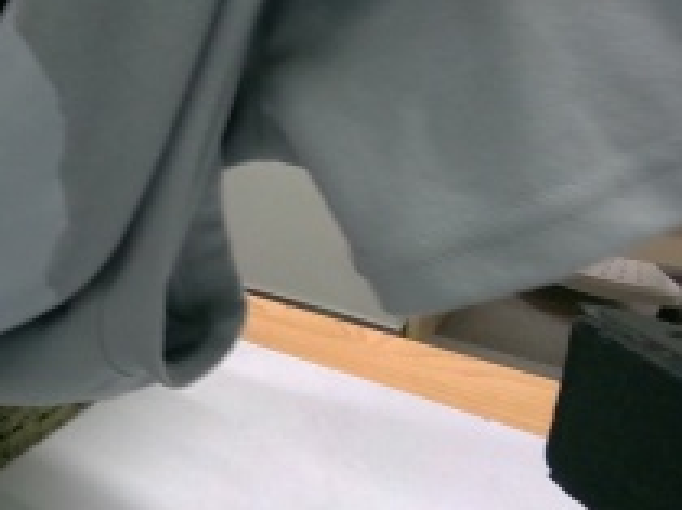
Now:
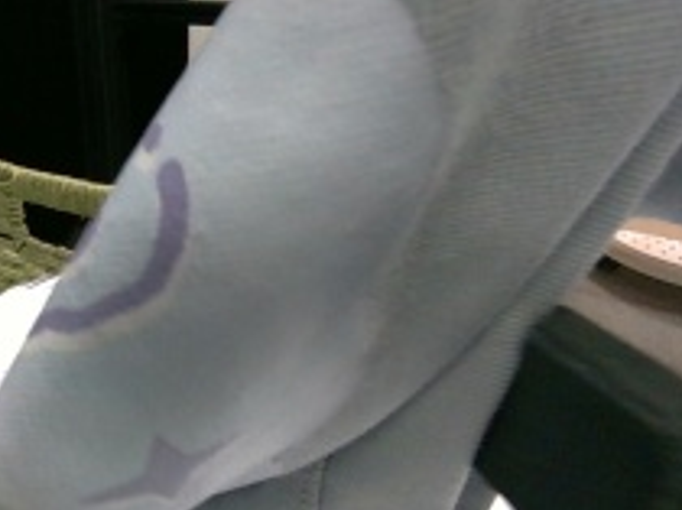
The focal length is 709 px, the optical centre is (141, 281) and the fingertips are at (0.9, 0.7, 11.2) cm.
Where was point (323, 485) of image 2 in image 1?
[102, 314]
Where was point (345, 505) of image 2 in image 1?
[115, 332]
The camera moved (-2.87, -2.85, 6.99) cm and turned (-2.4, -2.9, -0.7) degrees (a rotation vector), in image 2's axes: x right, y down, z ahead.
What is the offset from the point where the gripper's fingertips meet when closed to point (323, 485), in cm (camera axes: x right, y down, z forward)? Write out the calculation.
Match in image 1: (102, 314)
Lens distortion: small
Corrected for the turn = (102, 314) rotated by (2.4, 2.9, 0.7) degrees = (138, 284)
Disparity in y = 284 - 485 = -201 px
Pixels from centre = 284 - 281 = 3 px
Depth = (focal length * move down - pixels from centre * move ahead) / disparity = (709 * (-2.85) - 3 * 6.99) / (-201) = (-2020.65 - 20.97) / (-201) = -2041.62 / (-201) = 10.2 cm
Right of the camera = (x - centre x) * depth / focal length = (323 - 141) * 10.2 / 709 = 2.6 cm
Down from the camera = (y - centre y) * depth / focal length = (485 - 281) * 10.2 / 709 = 2.9 cm
From the fingertips = (right, down, depth) - fingertips = (2.6, 2.9, 10.2) - (0.9, 0.7, 11.2) = (1.7, 2.2, -1.0) cm
If I closed now, would that point be between the fingertips? maybe
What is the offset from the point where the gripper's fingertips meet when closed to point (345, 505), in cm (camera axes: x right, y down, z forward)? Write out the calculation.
Match in image 1: (115, 332)
Lens distortion: small
Corrected for the turn = (115, 332) rotated by (2.4, 2.9, 0.7) degrees = (150, 302)
Disparity in y = 302 - 505 = -203 px
Pixels from centre = 302 - 281 = 21 px
Depth = (focal length * move down - pixels from centre * move ahead) / disparity = (709 * (-2.85) - 21 * 6.99) / (-203) = (-2020.65 - 146.79) / (-203) = -2167.44 / (-203) = 10.7 cm
Right of the camera = (x - centre x) * depth / focal length = (345 - 141) * 10.7 / 709 = 3.1 cm
Down from the camera = (y - centre y) * depth / focal length = (505 - 281) * 10.7 / 709 = 3.4 cm
From the fingertips = (right, down, depth) - fingertips = (3.1, 3.4, 10.7) - (0.9, 0.7, 11.2) = (2.2, 2.7, -0.5) cm
If I closed now, would that point be between the fingertips? no
